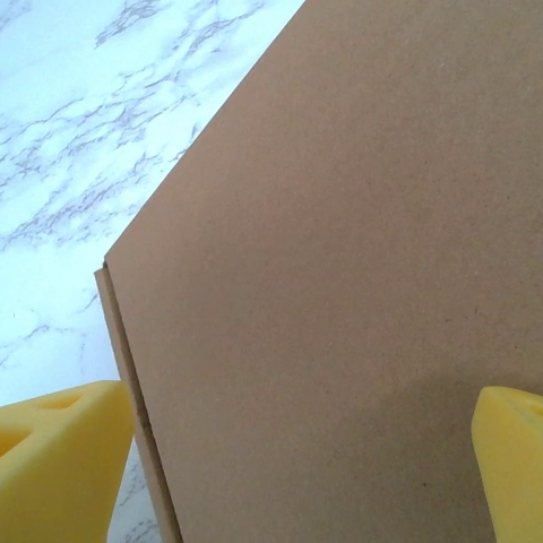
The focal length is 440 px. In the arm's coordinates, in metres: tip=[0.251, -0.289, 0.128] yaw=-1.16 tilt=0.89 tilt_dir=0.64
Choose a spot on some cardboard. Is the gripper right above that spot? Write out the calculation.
Cardboard: pixel (413, 220)
Spot straight below the gripper: (332, 411)
Gap right in the picture ≈ 0.025 m
Gap up in the picture ≈ 0.046 m
Picture right, in the arm's axes = (cos(yaw), sin(yaw)) = (cos(-1.16), sin(-1.16)) = (0.399, -0.917)
Picture up, in the arm's axes = (-sin(yaw), cos(yaw)) = (0.917, 0.399)
Move = gap right * picture right + gap up * picture up = 0.025 * (0.399, -0.917) + 0.046 * (0.917, 0.399) = (0.052, -0.005) m
New position = tip + move = (0.251, -0.289) + (0.052, -0.005) = (0.303, -0.294) m
Length of the move = sqrt(0.052^2 + (-0.005)^2) = 0.052 m
Lined up (within 0.02 m)? 0.052 >= 0.02, so no
